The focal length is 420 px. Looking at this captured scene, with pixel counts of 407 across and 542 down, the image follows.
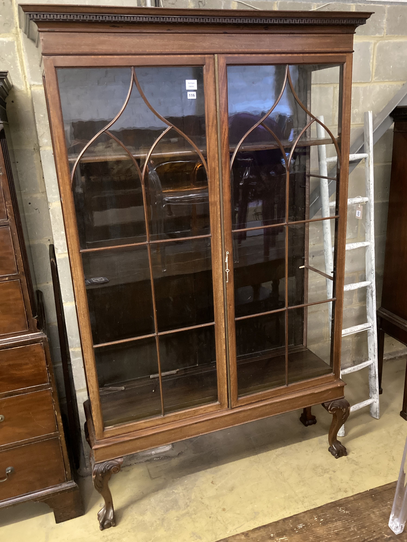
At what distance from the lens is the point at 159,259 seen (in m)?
1.63

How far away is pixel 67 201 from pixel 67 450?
3.86 ft

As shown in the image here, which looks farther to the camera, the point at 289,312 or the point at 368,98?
the point at 368,98

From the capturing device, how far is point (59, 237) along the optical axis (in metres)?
1.86

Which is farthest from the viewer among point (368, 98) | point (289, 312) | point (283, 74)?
point (368, 98)

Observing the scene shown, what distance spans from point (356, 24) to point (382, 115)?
2.55 feet

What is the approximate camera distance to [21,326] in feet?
5.11

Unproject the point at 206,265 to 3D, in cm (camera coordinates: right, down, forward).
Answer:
(1, -2, 167)

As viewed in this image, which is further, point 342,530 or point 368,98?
point 368,98

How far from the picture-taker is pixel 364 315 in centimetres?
269

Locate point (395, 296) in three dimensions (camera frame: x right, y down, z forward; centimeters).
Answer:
(105, 14, 232)

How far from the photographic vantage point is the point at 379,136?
7.46 ft

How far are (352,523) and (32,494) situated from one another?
1.24 m

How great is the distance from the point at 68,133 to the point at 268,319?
42.4 inches

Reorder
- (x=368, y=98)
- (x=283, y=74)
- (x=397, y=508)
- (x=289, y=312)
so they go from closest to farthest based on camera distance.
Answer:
(x=397, y=508) < (x=283, y=74) < (x=289, y=312) < (x=368, y=98)

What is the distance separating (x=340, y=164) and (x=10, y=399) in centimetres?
158

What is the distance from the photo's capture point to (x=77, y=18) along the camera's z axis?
1258mm

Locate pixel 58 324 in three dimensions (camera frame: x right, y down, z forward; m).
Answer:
(-0.65, 0.24, 1.89)

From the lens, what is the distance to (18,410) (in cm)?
162

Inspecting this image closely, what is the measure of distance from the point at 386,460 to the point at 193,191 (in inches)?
61.1

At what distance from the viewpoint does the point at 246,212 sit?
169 centimetres

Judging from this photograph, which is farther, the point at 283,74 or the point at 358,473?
the point at 358,473

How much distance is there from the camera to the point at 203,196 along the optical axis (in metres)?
1.59
